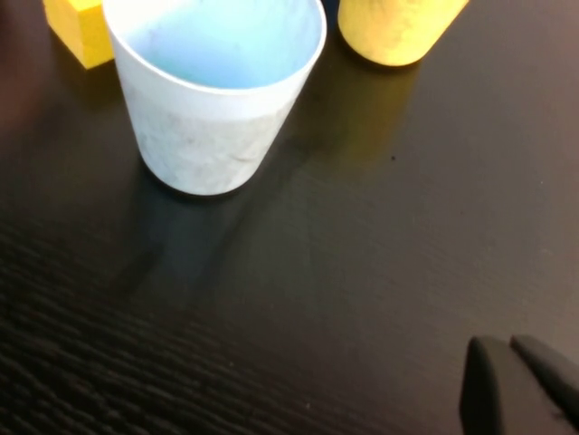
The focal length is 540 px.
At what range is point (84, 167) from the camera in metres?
0.248

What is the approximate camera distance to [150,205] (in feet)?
0.813

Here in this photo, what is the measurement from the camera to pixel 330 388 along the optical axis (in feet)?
0.757

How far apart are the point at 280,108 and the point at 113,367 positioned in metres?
0.119

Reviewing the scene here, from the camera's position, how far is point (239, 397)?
220 millimetres

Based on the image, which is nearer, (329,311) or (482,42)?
(329,311)

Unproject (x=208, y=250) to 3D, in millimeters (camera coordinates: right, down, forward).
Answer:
(-33, 12, 244)

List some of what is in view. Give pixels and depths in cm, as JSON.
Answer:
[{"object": "black table", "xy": [362, 236], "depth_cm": 26.9}]

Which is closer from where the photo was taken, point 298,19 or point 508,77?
point 298,19

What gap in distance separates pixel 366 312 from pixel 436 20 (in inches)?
6.51

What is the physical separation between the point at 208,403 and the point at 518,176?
0.214m

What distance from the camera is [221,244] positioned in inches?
9.73

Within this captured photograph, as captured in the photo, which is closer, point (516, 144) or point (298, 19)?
point (298, 19)

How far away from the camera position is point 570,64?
376 mm

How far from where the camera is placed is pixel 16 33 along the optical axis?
0.903ft

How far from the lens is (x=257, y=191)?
26.5 centimetres

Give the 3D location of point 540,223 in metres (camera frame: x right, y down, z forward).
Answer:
(0.140, 0.000, 0.299)

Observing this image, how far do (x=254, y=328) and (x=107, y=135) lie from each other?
11.4 centimetres
